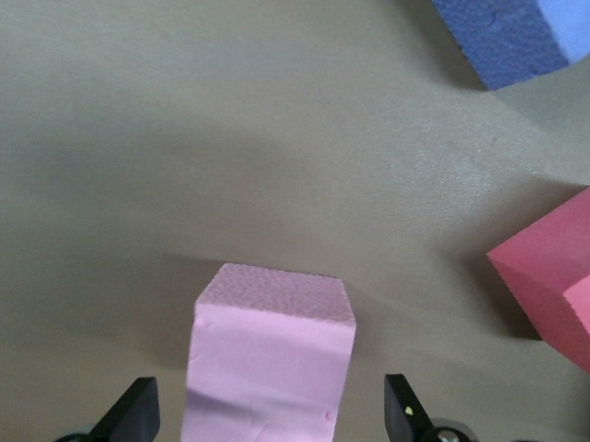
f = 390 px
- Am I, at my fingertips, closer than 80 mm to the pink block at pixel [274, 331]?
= yes
